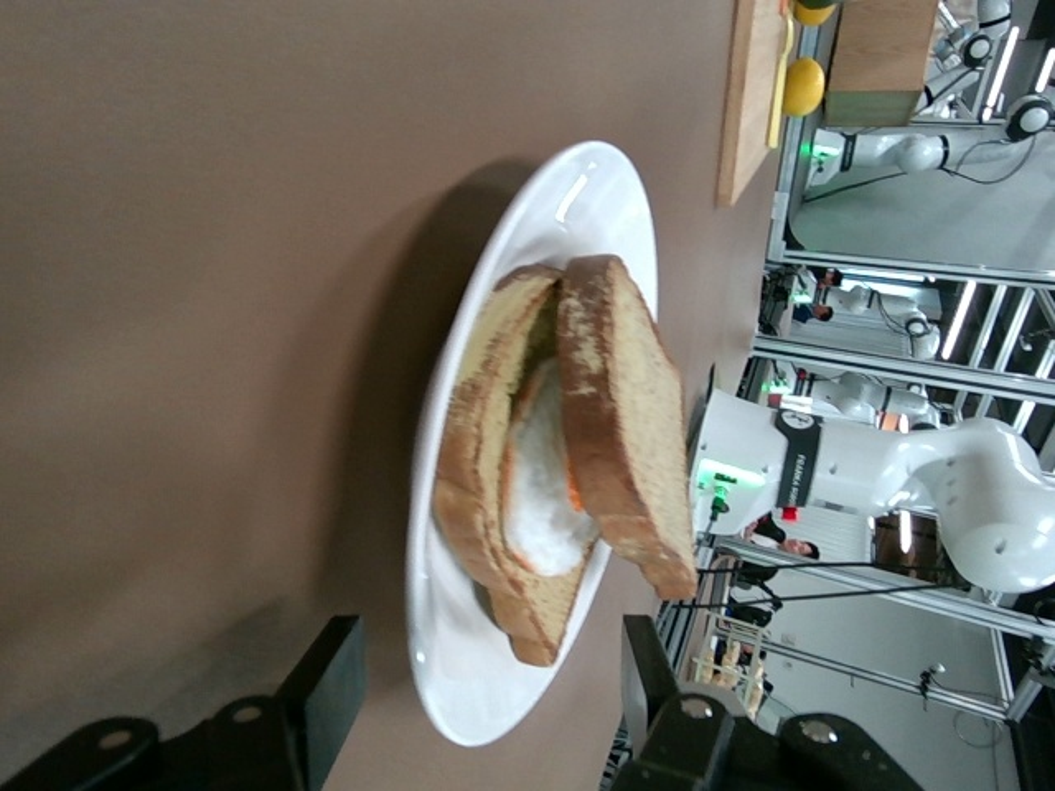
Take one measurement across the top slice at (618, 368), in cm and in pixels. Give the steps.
Physical size ≈ 11.2 cm
Edges: (610, 256), (634, 562)
Apparent size = √((634 - 610)² + (562 - 256)²) = 307 px
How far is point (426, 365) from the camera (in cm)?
20.9
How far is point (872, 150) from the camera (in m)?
2.320
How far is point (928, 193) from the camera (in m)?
2.320
